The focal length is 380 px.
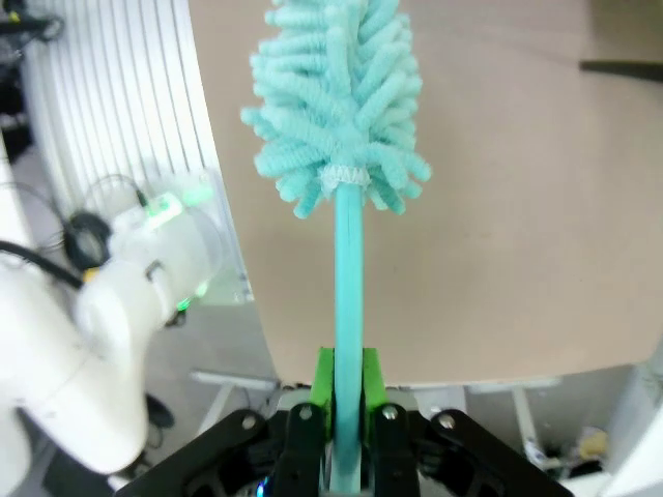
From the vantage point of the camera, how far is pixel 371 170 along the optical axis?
125mm

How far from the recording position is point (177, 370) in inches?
75.01

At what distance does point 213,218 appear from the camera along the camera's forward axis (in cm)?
60.7

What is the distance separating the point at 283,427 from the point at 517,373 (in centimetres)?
45.0

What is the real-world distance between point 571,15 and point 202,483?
0.418m

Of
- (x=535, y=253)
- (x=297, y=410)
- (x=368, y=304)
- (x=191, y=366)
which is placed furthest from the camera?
(x=191, y=366)

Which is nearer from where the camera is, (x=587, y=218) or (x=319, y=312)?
(x=587, y=218)

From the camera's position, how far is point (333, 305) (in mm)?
470

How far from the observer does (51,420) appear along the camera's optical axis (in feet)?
0.972

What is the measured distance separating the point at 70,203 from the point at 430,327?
2.464 ft

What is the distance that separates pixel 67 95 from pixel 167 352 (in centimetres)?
156.5

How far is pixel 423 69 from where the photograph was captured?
0.313 meters

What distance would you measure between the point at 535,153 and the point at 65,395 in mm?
528

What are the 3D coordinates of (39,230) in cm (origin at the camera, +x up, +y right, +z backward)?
(6.8, -64.5, -68.6)

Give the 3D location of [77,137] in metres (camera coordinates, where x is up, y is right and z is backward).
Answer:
(0.243, -0.487, -0.608)

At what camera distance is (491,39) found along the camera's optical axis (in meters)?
0.280

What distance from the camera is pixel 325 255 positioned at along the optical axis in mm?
437

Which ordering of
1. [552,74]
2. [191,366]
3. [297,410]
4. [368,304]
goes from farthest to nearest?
[191,366]
[368,304]
[552,74]
[297,410]

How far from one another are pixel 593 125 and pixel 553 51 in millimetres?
83

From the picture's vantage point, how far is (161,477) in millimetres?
74

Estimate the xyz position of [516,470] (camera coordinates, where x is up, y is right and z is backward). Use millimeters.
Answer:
(-53, 48, -76)

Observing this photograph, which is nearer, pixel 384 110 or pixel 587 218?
pixel 384 110

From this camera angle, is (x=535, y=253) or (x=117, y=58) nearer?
(x=535, y=253)
